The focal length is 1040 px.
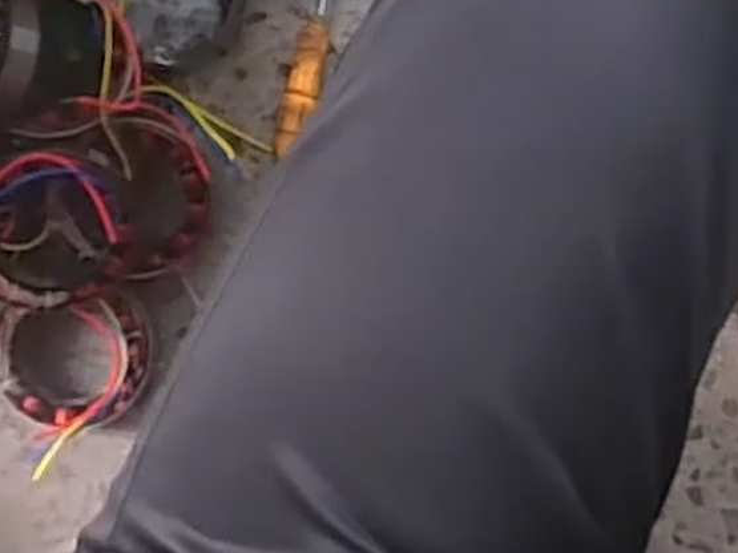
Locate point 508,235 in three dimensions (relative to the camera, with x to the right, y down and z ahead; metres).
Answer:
(0.046, -0.014, 0.336)

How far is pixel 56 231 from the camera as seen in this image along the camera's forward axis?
2.564 feet

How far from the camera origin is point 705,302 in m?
0.366

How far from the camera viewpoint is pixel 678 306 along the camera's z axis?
35.8 cm

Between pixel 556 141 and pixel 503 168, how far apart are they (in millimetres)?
19

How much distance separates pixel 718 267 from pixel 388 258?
119 mm

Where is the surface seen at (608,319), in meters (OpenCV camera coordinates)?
(0.080, 0.014, 0.342)

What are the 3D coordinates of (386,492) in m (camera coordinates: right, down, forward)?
(0.008, 0.072, 0.366)

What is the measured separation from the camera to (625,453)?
0.393 metres

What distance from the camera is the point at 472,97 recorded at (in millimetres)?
332

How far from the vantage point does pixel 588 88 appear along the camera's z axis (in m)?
0.319

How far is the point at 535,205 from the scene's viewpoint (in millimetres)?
332

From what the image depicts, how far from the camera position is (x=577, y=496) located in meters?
0.386

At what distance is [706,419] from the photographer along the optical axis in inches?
31.57

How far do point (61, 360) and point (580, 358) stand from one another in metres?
0.549

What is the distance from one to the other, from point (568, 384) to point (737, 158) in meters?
0.099
